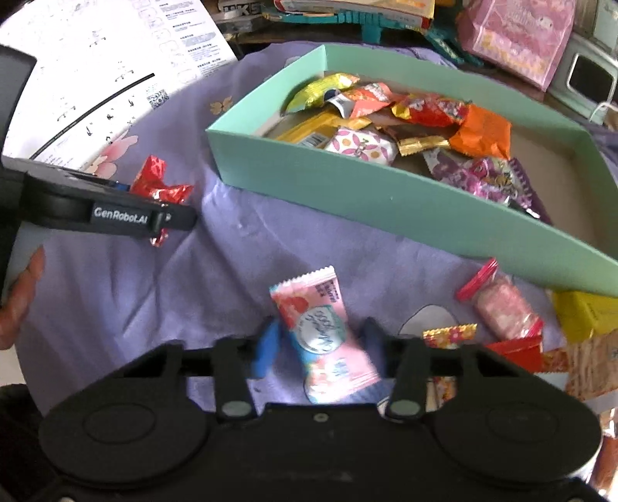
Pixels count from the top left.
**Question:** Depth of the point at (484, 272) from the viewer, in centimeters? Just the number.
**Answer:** 17.7

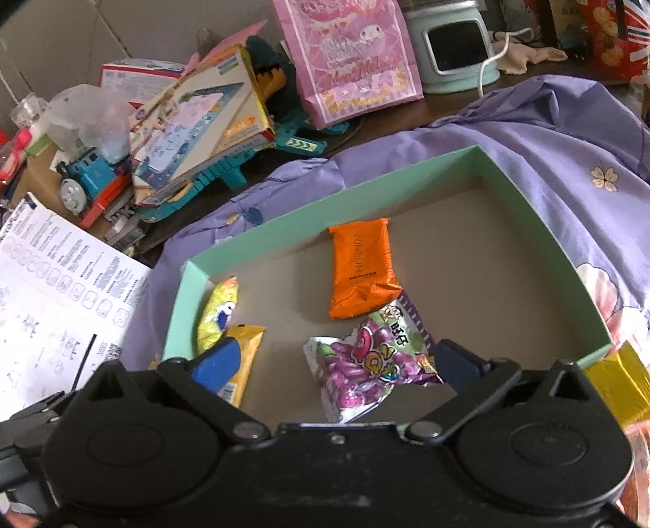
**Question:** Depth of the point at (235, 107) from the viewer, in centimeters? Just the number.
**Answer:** 45.8

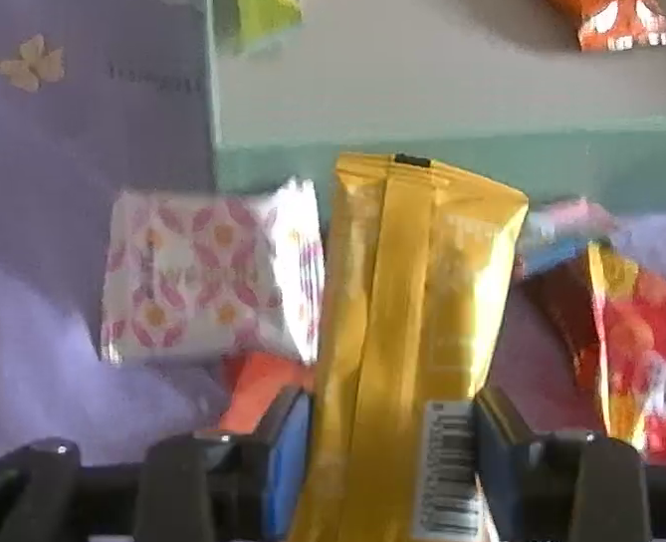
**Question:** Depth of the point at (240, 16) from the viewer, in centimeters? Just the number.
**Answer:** 34.7

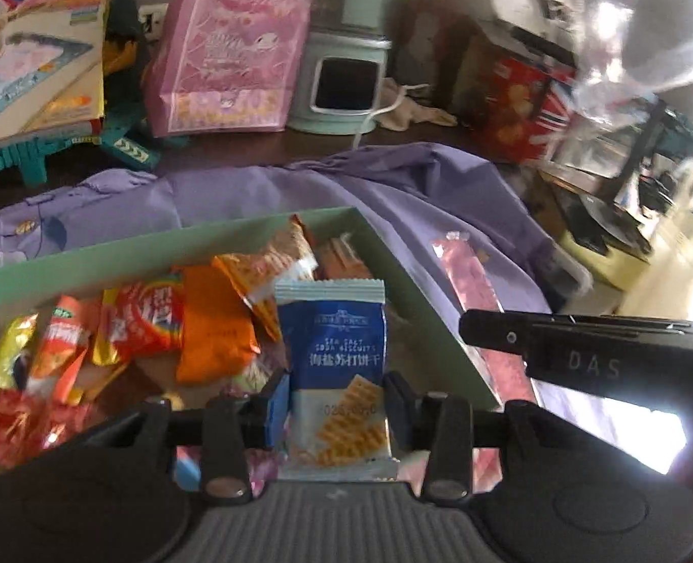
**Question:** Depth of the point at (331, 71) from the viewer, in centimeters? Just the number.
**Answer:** 51.9

